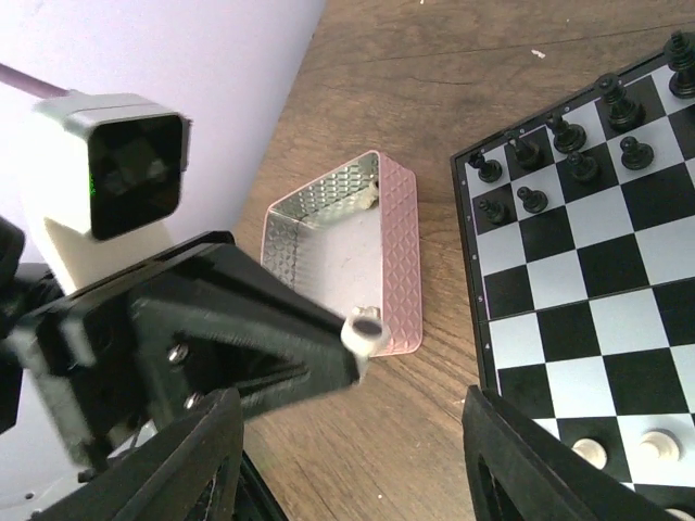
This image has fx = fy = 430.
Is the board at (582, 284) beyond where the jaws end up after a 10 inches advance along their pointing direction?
No.
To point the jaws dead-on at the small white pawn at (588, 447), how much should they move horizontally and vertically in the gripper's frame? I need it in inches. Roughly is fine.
Needs 5 inches right and 4 inches down to point at the small white pawn at (588, 447).
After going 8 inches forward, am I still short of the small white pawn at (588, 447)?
No.
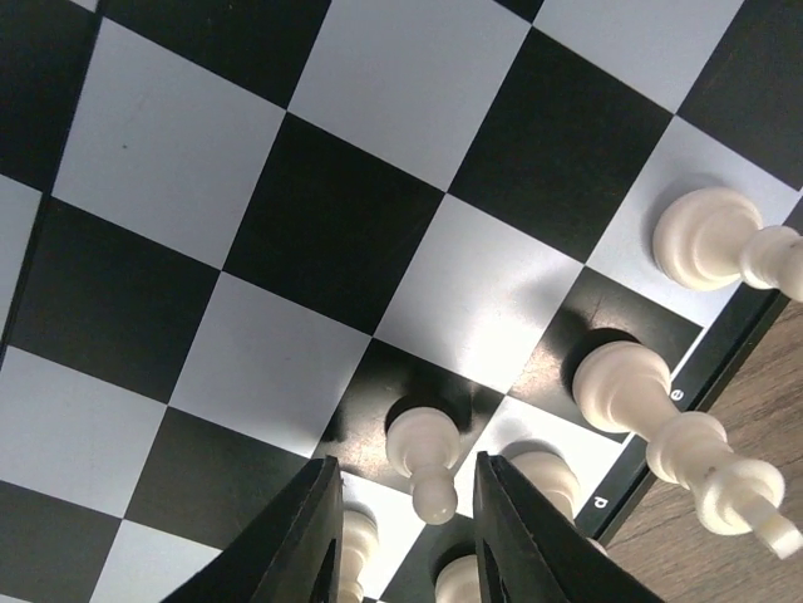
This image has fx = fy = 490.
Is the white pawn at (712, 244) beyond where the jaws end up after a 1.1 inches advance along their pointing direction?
No.
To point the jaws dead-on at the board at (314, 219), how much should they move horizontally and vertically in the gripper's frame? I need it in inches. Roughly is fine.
Needs 1 inch left and 2 inches up to point at the board.
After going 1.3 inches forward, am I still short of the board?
No.
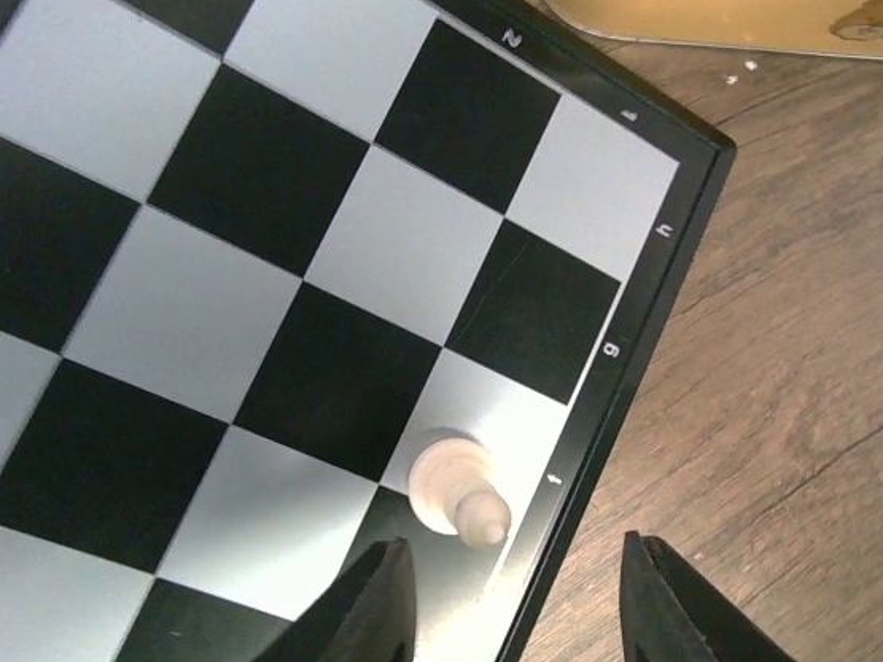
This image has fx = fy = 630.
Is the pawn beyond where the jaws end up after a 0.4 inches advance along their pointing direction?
Yes.
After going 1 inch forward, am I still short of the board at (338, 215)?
Yes.
